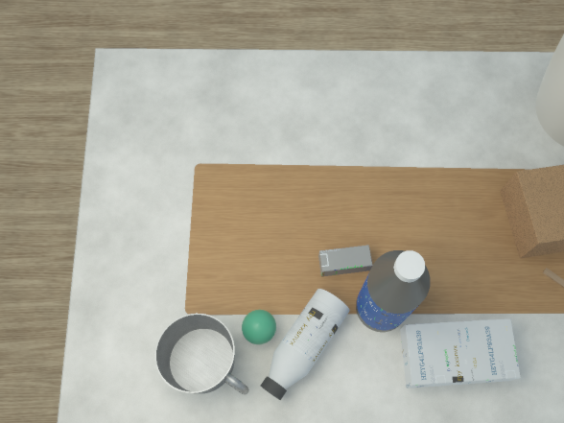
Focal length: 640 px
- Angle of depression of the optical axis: 70 degrees
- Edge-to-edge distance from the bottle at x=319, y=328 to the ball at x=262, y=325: 1 cm
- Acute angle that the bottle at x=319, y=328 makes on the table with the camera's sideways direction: 55 degrees
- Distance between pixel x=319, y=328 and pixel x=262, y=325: 7 cm
